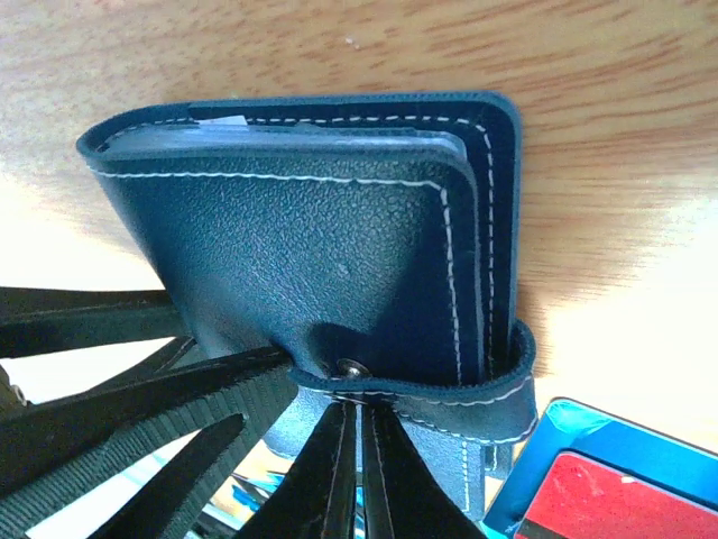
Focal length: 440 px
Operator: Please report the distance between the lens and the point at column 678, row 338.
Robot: Approximately 7 cm
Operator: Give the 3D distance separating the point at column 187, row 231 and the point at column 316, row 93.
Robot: Approximately 3 cm
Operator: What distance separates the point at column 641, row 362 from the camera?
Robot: Approximately 7 cm
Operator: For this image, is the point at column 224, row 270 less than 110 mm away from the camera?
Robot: Yes
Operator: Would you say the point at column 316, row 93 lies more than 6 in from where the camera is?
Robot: No
